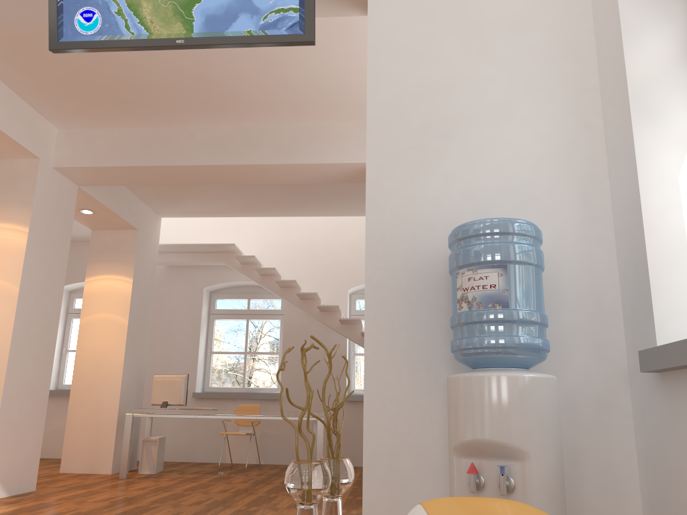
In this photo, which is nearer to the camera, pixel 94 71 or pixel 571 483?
pixel 571 483

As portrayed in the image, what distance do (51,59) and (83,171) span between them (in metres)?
1.39

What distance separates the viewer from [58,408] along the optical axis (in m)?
9.13

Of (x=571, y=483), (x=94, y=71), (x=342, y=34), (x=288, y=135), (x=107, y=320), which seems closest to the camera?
(x=571, y=483)

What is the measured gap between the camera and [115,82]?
16.3ft

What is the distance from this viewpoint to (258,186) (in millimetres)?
7216

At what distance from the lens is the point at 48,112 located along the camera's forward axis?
5.52m

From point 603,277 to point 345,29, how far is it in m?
2.61

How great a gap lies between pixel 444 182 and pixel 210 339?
7.43 metres

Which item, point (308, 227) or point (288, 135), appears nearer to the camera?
point (288, 135)

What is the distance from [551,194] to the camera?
274cm

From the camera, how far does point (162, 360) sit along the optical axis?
919 cm

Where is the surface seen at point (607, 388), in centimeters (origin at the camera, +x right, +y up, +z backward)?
(111, -55, -251)

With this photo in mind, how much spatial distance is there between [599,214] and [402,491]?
4.92 feet

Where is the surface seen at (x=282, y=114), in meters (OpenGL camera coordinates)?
(-0.56, 1.31, -5.46)

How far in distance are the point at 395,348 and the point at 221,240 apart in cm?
736

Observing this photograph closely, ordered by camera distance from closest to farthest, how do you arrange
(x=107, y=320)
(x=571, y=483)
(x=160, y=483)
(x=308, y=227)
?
(x=571, y=483), (x=160, y=483), (x=107, y=320), (x=308, y=227)

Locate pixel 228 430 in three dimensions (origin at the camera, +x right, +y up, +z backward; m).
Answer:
(-1.71, -2.58, -8.85)

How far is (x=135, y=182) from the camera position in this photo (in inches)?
240

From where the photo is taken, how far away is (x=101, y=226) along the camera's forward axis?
7.58 meters

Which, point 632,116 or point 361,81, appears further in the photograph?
point 361,81

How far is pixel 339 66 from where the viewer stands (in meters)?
4.69

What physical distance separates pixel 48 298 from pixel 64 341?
14.8 feet
